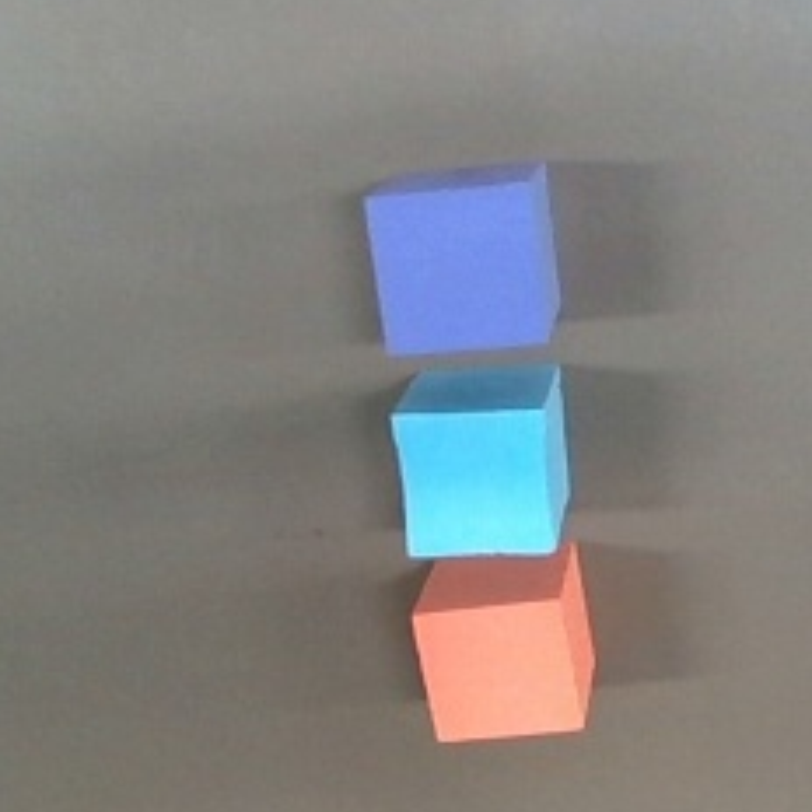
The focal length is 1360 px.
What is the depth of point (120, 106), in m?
0.535
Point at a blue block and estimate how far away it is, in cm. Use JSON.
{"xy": [467, 236], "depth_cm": 48.2}
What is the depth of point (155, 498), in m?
0.596
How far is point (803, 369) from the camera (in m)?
0.556
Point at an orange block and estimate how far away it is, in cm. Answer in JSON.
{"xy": [505, 642], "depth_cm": 54.5}
